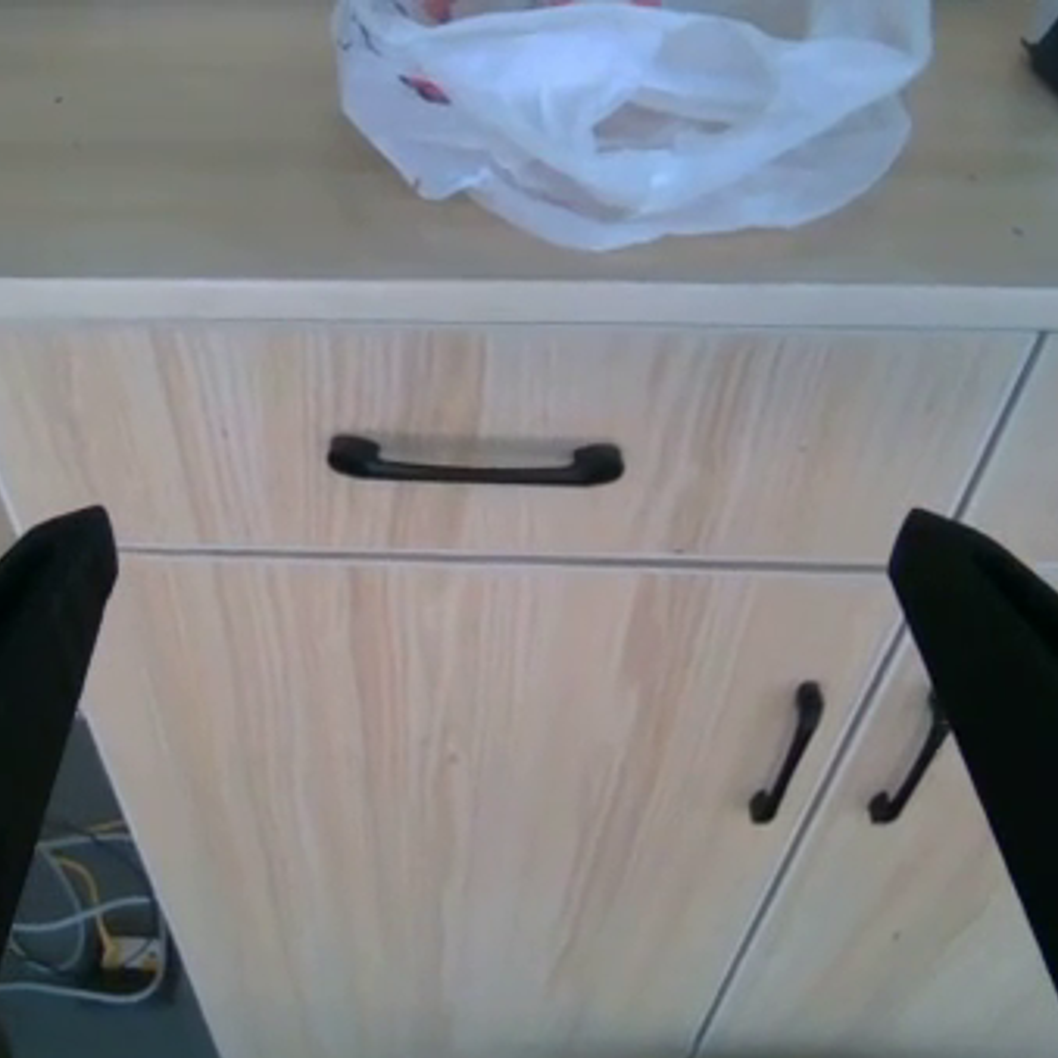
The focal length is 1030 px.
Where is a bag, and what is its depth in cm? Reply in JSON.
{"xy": [628, 120], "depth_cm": 37.0}
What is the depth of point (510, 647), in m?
0.534
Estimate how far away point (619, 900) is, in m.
0.739
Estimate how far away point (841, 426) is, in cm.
42.9
